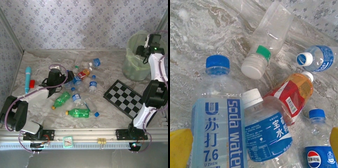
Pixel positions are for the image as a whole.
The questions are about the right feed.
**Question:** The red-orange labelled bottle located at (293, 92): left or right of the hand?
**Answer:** right

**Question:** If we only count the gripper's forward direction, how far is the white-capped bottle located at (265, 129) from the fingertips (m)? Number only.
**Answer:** 0.057

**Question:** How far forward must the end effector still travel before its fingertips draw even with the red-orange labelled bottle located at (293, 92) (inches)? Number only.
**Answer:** 4.7

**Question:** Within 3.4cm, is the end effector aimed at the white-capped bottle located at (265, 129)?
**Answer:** No.

